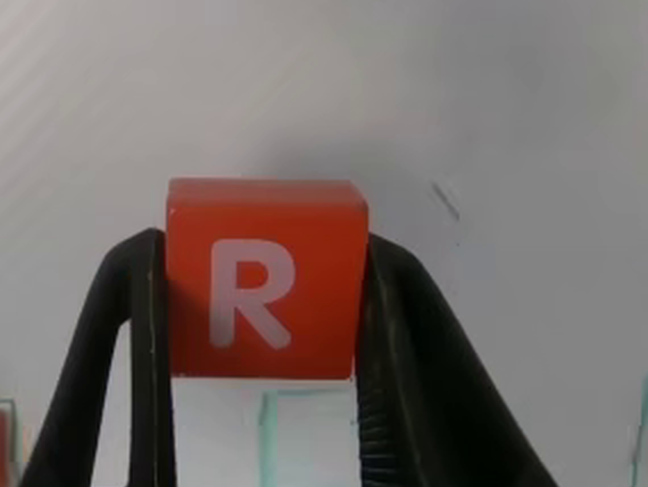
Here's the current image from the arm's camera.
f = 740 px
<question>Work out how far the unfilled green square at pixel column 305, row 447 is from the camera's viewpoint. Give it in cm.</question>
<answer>21.0</answer>
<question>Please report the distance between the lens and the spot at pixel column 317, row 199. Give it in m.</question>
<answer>0.111</answer>
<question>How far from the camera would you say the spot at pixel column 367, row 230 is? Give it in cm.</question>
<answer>11.0</answer>
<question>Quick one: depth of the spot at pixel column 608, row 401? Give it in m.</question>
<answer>0.221</answer>
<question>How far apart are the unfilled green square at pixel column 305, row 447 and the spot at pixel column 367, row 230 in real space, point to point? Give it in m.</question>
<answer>0.117</answer>
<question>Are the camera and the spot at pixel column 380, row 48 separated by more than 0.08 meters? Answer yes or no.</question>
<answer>Yes</answer>
